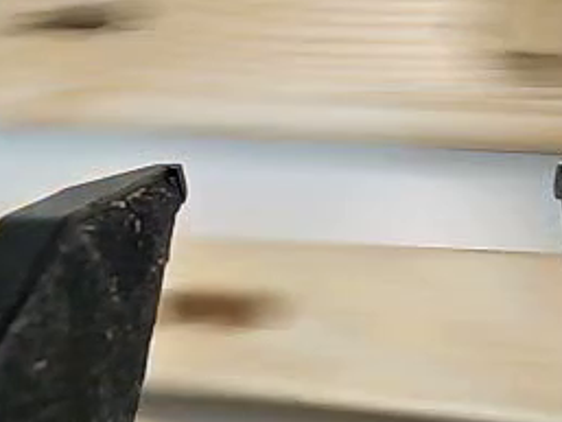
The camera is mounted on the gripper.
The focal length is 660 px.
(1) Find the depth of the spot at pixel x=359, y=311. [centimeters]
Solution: 14.3 cm
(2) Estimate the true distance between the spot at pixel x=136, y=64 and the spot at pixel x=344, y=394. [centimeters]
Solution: 10.8 cm
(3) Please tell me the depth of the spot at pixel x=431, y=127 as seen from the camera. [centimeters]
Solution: 16.0 cm
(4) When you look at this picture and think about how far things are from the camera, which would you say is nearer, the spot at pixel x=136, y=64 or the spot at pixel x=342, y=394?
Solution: the spot at pixel x=342, y=394
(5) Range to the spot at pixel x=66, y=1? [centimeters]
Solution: 20.7 cm
